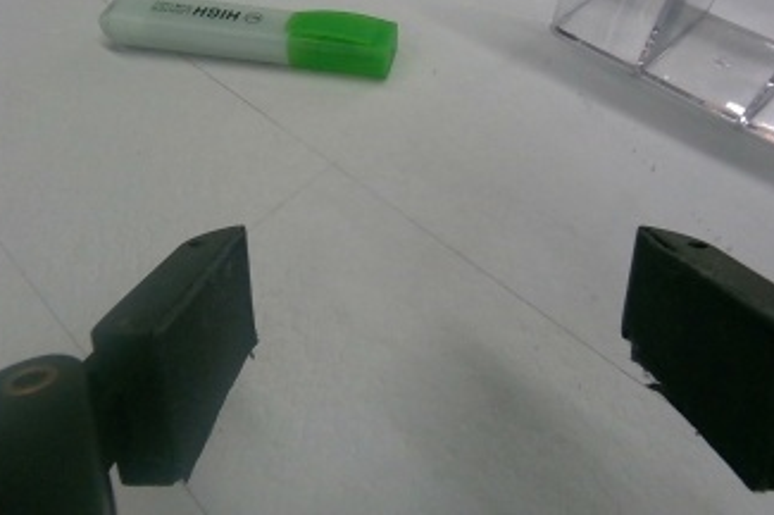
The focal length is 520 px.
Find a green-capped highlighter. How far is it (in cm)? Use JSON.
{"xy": [327, 41], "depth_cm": 19.6}
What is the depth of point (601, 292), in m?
0.151
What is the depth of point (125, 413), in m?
0.065
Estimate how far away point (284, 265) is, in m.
0.156
